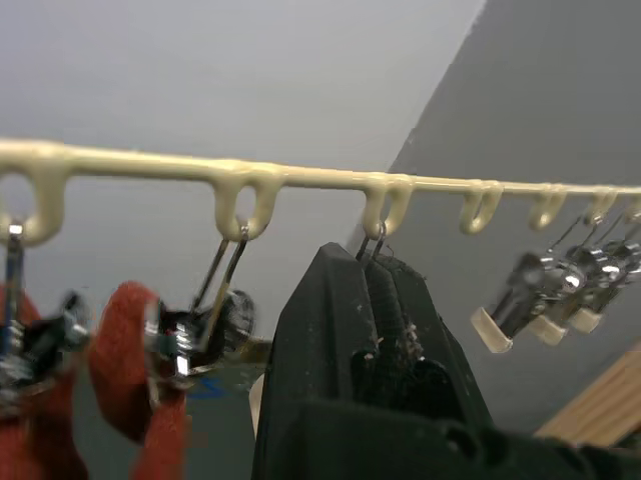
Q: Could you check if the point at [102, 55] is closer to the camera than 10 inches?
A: No
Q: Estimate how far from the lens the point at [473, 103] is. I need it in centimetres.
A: 83.4 centimetres
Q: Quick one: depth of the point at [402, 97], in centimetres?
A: 92.2 centimetres
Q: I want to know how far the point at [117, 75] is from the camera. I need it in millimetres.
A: 680 millimetres
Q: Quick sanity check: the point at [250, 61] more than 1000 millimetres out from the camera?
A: No
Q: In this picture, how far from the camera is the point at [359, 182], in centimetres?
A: 10.1 centimetres
